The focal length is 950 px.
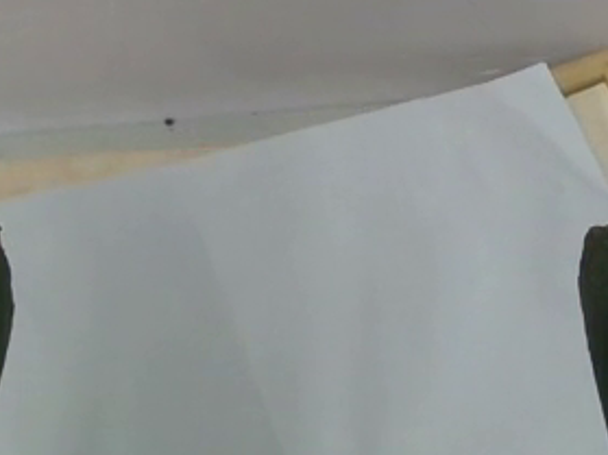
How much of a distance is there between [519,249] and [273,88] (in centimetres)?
17.7

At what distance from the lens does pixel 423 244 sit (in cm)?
51.5

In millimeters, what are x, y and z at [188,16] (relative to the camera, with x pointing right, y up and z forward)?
(-65, 119, 521)

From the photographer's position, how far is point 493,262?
51.0 cm

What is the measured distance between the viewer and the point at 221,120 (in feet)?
1.933

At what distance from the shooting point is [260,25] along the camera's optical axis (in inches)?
20.72

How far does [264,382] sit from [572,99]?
0.234 m

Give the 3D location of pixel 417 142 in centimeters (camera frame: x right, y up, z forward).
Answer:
(6.5, 4.9, 53.8)

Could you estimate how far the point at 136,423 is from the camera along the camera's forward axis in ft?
1.573

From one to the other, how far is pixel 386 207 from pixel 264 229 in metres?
0.068

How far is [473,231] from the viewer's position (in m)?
0.518

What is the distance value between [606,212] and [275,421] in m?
0.204

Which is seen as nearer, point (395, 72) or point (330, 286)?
point (330, 286)

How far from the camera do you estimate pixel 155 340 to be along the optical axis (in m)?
0.495

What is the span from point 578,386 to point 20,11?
360 mm

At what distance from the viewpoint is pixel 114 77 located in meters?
0.569

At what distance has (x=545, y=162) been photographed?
532 millimetres

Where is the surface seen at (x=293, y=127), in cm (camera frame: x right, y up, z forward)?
(-0.7, 6.2, 57.8)

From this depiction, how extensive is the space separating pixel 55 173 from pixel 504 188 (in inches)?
10.72
